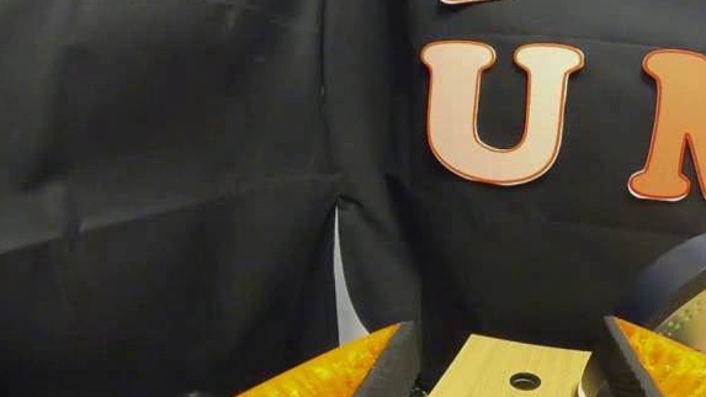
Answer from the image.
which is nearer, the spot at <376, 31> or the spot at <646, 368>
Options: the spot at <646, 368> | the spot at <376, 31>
the spot at <646, 368>

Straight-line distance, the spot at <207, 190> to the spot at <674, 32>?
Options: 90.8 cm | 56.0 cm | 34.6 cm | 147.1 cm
90.8 cm

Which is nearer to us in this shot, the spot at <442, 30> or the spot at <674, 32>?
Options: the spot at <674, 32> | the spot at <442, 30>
the spot at <674, 32>

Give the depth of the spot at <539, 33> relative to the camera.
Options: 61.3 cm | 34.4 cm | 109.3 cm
61.3 cm

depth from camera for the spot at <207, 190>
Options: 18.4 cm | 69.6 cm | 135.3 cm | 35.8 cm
69.6 cm

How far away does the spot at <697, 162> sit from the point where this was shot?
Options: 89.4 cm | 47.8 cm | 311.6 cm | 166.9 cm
47.8 cm

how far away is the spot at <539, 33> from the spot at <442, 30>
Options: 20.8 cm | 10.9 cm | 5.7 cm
20.8 cm

